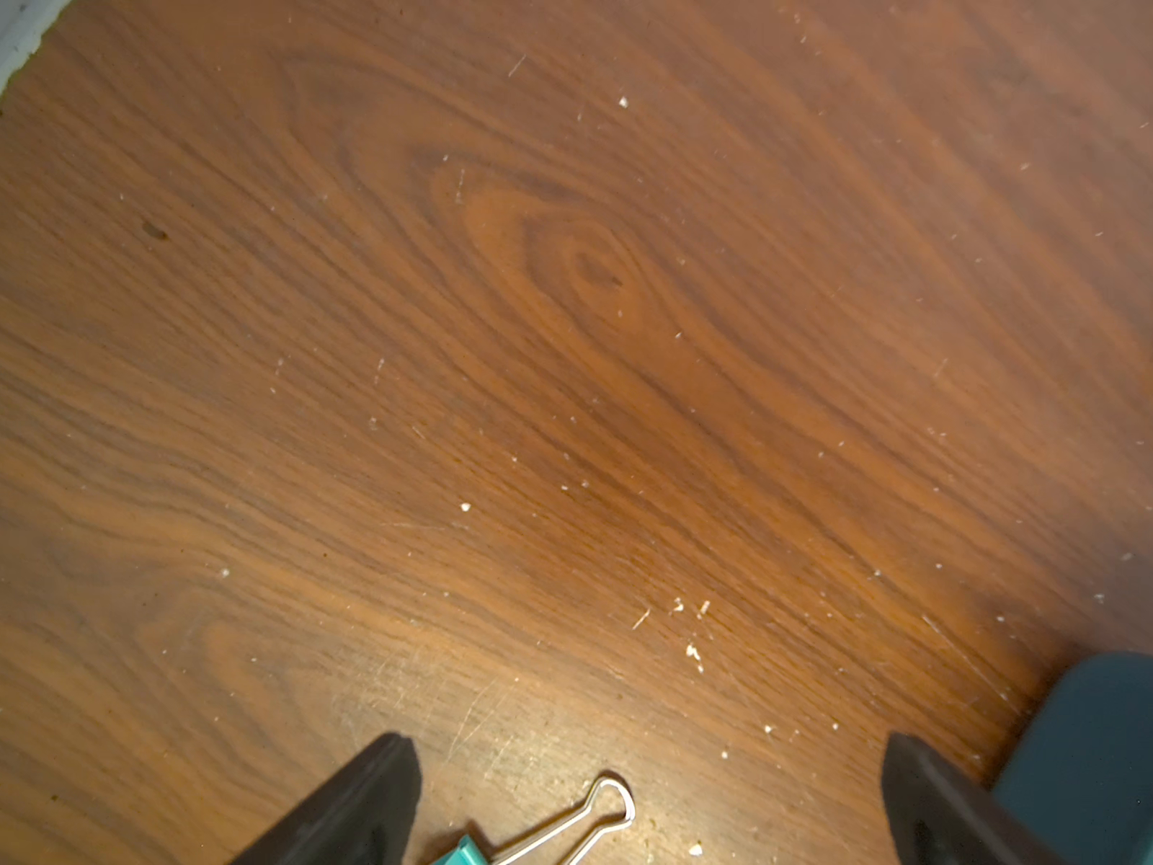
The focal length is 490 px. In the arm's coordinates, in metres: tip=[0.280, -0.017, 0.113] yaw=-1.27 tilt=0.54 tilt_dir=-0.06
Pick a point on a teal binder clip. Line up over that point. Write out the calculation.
Teal binder clip: pixel (558, 827)
Going straight down, the gripper lands at: (590, 610)
Error right in the picture: about -0.011 m
Error up in the picture: about -0.077 m
Picture right, in the arm's axes = (cos(yaw), sin(yaw)) = (cos(-1.27), sin(-1.27)) = (0.296, -0.955)
Picture up, in the arm's axes = (-sin(yaw), cos(yaw)) = (0.955, 0.296)
Move = error right * picture right + error up * picture up = -0.011 * (0.296, -0.955) + (-0.077) * (0.955, 0.296) = (-0.077, -0.012) m
Goal = tip + move = (0.280, -0.017) + (-0.077, -0.012) = (0.203, -0.029) m
Length of the move = sqrt((-0.077)^2 + (-0.012)^2) = 0.078 m
Lined up already (within 0.02 m)? 0.078 >= 0.02, so no
